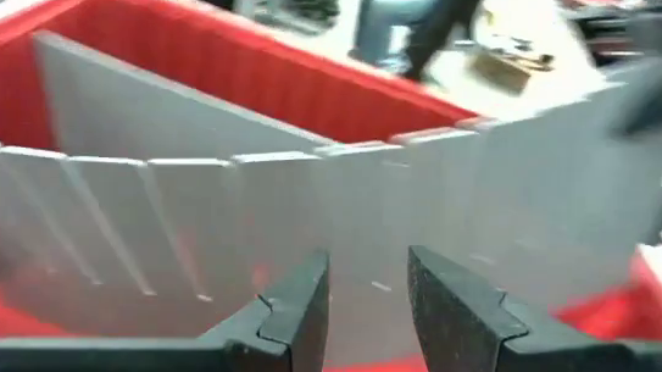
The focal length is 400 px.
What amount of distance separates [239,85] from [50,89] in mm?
181

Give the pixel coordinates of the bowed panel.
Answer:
(307, 216)

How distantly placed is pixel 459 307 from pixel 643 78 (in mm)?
236

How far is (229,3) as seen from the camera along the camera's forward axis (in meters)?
2.131

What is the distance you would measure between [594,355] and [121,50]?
1.665ft

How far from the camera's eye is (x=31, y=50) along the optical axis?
1.108 ft

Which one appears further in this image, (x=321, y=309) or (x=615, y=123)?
(x=615, y=123)

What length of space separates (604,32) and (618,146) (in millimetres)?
84

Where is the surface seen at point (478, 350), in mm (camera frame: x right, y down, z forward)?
(24, 27, 64)

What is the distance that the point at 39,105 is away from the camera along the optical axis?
364mm

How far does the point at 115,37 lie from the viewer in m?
0.428

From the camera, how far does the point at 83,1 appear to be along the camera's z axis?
38.4 cm

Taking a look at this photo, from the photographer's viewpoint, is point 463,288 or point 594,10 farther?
point 594,10

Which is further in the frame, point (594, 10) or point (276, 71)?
point (276, 71)

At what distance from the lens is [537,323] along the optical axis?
0.061 m

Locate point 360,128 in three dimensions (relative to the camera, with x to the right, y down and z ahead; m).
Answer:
(0.033, -0.065, 0.453)

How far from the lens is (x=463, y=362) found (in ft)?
0.229

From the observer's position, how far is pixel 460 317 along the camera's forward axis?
0.232 ft
